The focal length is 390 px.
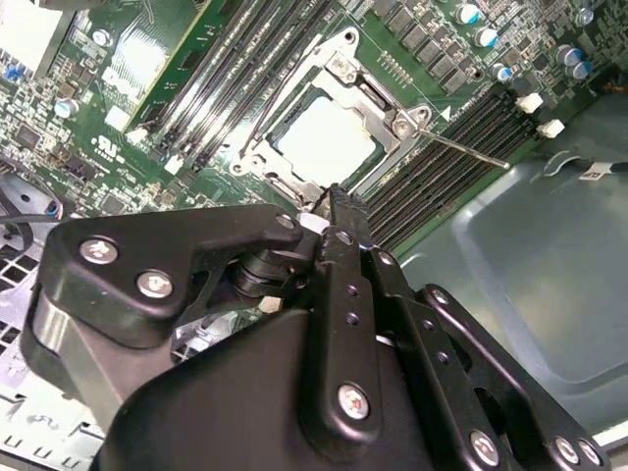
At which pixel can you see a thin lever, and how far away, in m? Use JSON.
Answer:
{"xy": [462, 148], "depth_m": 0.215}

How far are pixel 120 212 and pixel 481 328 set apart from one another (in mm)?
224

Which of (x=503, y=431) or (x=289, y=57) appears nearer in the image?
(x=503, y=431)

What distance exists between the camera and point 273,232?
0.10 m

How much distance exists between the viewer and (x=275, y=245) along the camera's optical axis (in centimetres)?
10.6

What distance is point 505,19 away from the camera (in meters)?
0.19

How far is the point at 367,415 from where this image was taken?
6.2 cm

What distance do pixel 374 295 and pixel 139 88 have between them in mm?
174

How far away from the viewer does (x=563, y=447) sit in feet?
0.26

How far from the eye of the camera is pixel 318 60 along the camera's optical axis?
0.20 metres

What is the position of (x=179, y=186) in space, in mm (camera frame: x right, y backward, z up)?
(-81, -238, 29)

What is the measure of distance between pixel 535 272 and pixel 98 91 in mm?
240

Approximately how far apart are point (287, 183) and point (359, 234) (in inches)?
4.01

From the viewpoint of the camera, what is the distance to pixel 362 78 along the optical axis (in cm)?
20.0

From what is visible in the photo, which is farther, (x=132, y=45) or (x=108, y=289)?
(x=132, y=45)

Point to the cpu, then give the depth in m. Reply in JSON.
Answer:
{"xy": [328, 137], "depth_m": 0.211}

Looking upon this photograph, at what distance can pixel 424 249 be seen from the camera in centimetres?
24.9

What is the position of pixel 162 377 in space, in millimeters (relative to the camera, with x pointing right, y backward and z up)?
(-23, -60, -22)
